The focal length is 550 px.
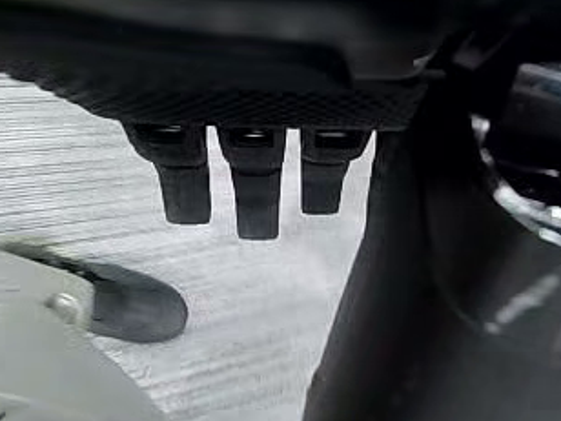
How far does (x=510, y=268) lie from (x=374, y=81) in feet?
0.095

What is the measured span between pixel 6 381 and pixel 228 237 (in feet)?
1.522

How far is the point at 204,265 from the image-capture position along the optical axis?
24.76 inches

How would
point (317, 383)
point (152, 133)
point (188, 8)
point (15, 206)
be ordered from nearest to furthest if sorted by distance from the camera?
point (188, 8) → point (317, 383) → point (152, 133) → point (15, 206)

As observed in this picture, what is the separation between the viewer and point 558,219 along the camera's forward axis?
0.197ft

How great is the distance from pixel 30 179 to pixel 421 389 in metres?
0.577

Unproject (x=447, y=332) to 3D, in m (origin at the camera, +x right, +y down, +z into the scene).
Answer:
(0.021, 0.015, 0.067)

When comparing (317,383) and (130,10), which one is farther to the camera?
(317,383)

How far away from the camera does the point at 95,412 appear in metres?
0.169

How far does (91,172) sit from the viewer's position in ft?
1.957

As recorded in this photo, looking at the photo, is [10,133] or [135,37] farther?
[10,133]

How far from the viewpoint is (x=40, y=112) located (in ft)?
1.918

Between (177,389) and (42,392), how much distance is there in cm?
46.0

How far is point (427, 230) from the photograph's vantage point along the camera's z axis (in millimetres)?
69

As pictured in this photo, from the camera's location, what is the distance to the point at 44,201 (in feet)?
1.912

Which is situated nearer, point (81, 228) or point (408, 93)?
point (408, 93)

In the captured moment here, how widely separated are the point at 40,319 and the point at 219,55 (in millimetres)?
187

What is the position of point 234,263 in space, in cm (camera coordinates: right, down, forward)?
(-5.3, 6.2, 64.1)

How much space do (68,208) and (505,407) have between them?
22.71 inches

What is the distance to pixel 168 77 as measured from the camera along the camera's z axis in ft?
0.237

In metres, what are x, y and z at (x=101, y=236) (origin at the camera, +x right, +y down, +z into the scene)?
(-0.187, 0.028, 0.596)

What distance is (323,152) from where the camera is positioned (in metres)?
0.128

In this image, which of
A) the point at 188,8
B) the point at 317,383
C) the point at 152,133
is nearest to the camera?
the point at 188,8
